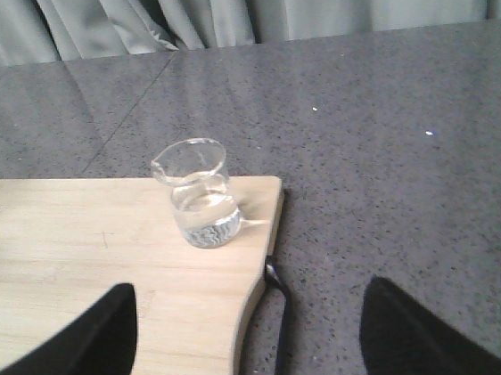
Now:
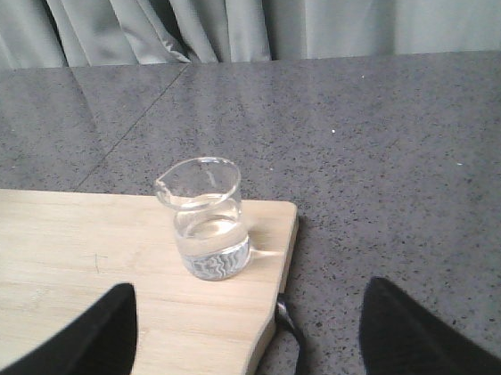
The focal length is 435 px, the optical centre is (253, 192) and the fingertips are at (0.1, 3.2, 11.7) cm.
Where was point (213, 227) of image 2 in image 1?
[206, 201]
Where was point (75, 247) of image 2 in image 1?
[84, 226]
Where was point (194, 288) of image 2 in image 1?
[192, 255]
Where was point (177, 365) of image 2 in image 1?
[181, 319]
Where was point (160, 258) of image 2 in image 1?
[160, 232]
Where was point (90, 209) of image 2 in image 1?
[95, 193]
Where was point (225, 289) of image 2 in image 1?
[219, 254]
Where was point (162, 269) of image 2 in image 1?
[163, 241]
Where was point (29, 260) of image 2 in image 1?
[44, 240]
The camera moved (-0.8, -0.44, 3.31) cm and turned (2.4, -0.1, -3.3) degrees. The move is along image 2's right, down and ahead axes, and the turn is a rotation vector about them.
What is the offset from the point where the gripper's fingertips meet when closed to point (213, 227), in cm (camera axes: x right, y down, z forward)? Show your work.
Match in image 1: (206, 201)
Lens distortion: small, but the shift is too small to rely on once the turn is undone
Depth: about 24.1 cm
Right of the camera = (x - centre x) * depth / focal length = (213 - 253) * 24.1 / 435 = -2.2 cm
Down from the camera = (y - centre y) * depth / focal length = (227 - 192) * 24.1 / 435 = 1.9 cm
Offset = (right, down, depth) - fingertips = (-2.2, 1.9, 24.1) - (0.1, 3.2, 11.7) = (-2.3, -1.3, 12.4) cm
Between the fingers? no
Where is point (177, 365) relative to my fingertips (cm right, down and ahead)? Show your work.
Match in image 1: (181, 319)
Lens distortion: small
Corrected for the turn = (181, 319) rotated by (-2.4, 0.1, 3.3) degrees = (173, 335)
Parallax in y = 335 - 365 = -30 px
Pixels from centre = 335 - 192 = 143 px
Depth = (focal length * move down - pixels from centre * move ahead) / parallax = (435 * (-0.44) - 143 * 3.31) / (-30) = (-191.4 - 473.33) / (-30) = -664.73 / (-30) = 22.2 cm
Right of the camera = (x - centre x) * depth / focal length = (177 - 253) * 22.2 / 435 = -3.9 cm
Down from the camera = (y - centre y) * depth / focal length = (365 - 192) * 22.2 / 435 = 8.8 cm
Offset = (right, down, depth) - fingertips = (-3.9, 8.8, 22.2) - (0.1, 3.2, 11.7) = (-4.0, 5.6, 10.5) cm
Between the fingers? no
